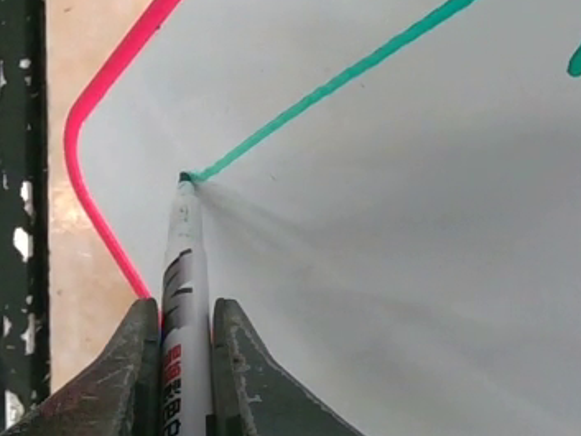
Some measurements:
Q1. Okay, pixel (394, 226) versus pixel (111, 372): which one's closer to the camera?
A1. Pixel (111, 372) is nearer.

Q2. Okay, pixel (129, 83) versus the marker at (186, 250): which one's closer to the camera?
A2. The marker at (186, 250) is nearer.

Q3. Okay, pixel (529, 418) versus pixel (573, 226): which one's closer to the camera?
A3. Pixel (573, 226) is nearer.

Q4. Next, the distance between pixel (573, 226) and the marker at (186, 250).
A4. ~3.0in

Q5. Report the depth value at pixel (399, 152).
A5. Approximately 5.8in.

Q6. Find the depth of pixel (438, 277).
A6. Roughly 6.1in from the viewpoint.

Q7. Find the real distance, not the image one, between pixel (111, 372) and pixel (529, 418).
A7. My estimate is 3.9in.

